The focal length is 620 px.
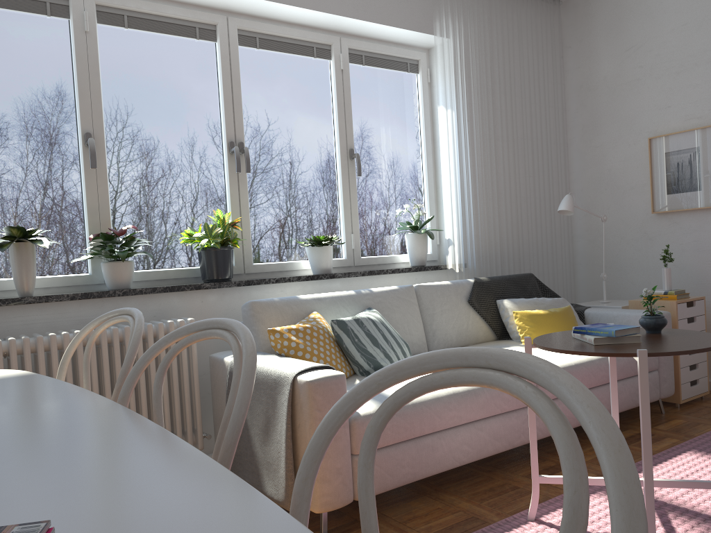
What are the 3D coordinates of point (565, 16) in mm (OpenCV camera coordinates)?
(1630, -2027, 4779)

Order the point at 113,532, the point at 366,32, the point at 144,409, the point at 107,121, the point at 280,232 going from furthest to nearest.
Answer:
the point at 366,32
the point at 280,232
the point at 107,121
the point at 144,409
the point at 113,532

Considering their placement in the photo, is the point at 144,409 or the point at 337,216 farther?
the point at 337,216

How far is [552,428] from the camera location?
481mm

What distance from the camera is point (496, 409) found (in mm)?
2704

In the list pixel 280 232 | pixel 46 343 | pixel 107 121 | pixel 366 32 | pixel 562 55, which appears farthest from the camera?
pixel 562 55

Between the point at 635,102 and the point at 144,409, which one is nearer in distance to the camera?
the point at 144,409

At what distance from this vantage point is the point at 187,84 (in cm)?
336

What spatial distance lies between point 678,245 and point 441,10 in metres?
2.23

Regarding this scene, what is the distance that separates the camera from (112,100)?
123 inches

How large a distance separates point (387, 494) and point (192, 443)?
94cm

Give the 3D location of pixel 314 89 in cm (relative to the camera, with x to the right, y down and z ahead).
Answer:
(-25, -116, 382)

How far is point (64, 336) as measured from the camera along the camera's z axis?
2.56 m

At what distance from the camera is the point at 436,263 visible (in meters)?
4.34

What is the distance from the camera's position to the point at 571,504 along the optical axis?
441 millimetres

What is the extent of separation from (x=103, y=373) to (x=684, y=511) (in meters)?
2.37

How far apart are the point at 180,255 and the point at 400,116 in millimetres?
1816

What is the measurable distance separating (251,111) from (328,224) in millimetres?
824

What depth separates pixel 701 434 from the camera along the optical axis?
317 cm

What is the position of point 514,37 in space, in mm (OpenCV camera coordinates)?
(1136, -1708, 4388)

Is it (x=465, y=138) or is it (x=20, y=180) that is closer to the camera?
(x=20, y=180)

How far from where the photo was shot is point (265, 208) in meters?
3.62

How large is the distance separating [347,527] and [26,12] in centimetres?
273
